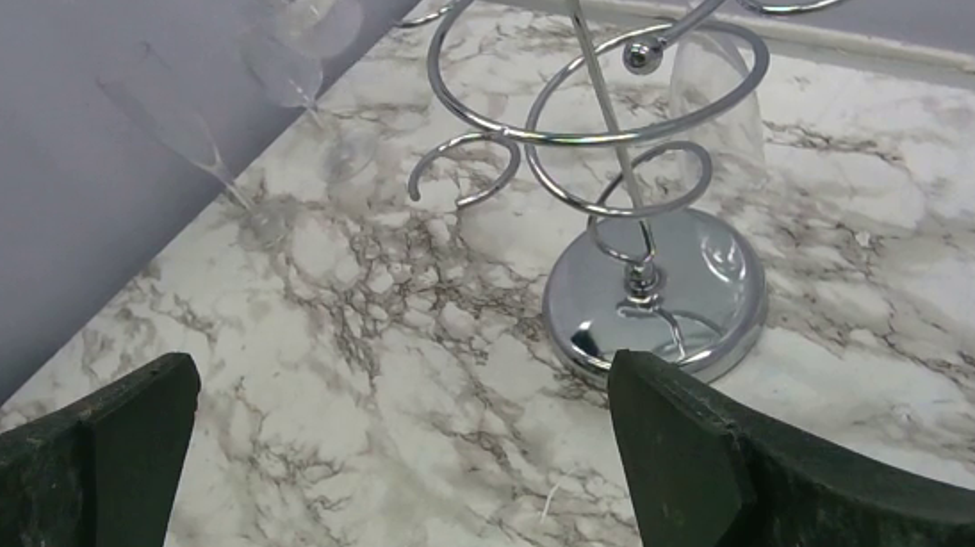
**Question:** Where's the rack at pixel (610, 114) relative to the claw, left or right?
**Answer:** Right

**Question:** How far is the rack at pixel (610, 114) beyond where the jaws currently end, along the gripper axis?
**Answer:** 20.0 centimetres

